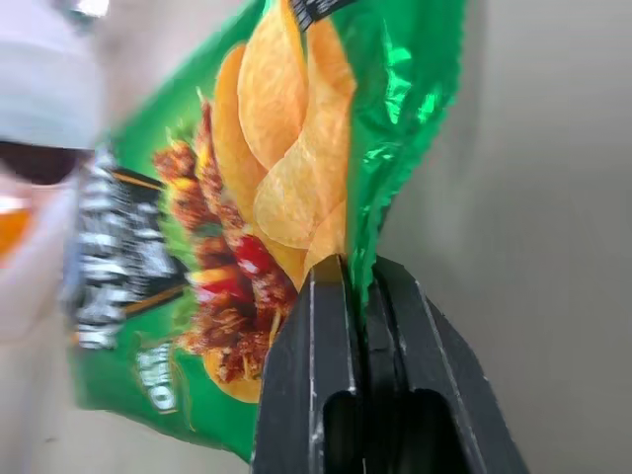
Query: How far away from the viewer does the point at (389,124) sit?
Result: 3.2 in
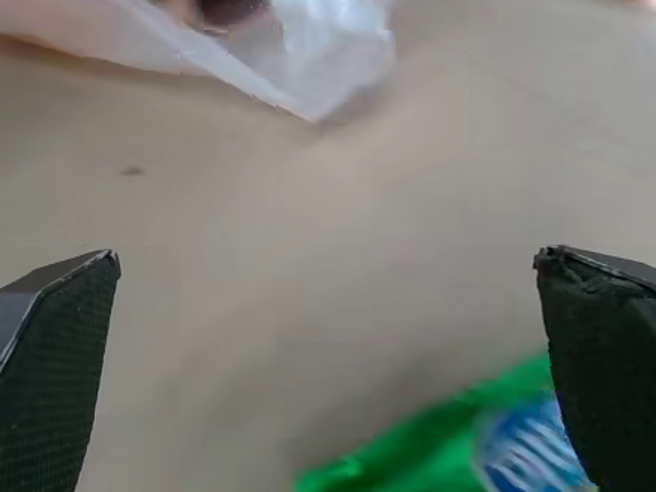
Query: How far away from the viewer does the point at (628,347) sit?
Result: 3.1 in
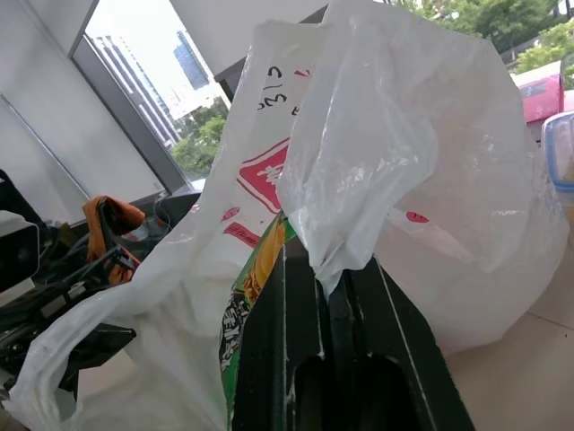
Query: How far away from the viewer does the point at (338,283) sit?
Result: 2.6 in
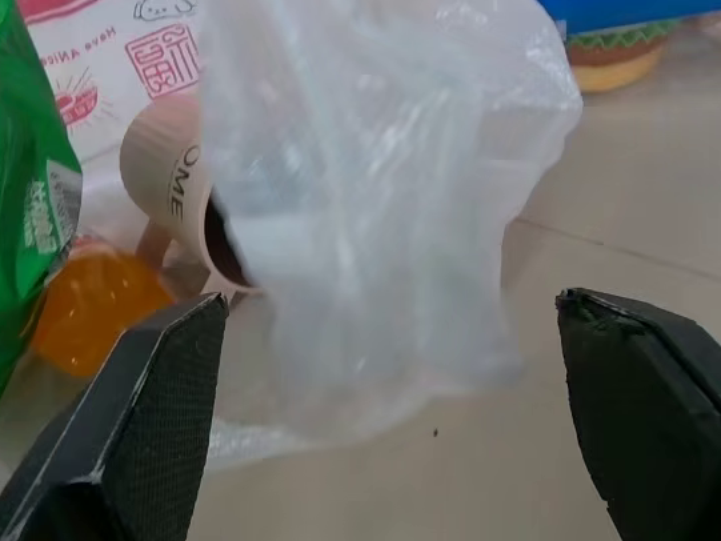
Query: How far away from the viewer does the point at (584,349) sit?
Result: 3.5 in
